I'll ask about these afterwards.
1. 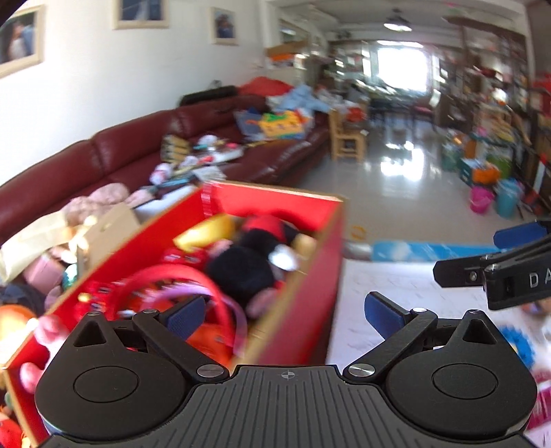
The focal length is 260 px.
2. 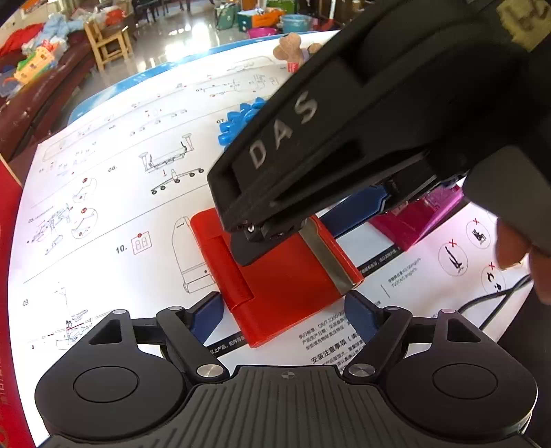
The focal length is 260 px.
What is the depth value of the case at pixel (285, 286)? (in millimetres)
148
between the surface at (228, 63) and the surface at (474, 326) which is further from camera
surface at (228, 63)
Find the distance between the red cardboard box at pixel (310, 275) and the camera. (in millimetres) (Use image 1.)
298
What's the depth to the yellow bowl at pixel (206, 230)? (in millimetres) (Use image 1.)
372
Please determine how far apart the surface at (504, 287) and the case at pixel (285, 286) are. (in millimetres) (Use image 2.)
199
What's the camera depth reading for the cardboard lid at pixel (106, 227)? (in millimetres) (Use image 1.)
691
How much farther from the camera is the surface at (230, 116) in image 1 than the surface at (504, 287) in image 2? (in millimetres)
1926
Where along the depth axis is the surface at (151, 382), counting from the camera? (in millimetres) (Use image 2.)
51
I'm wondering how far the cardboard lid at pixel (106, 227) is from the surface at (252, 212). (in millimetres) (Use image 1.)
577
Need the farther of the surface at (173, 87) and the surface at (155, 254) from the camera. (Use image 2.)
surface at (173, 87)
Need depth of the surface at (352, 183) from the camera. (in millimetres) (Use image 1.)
2297
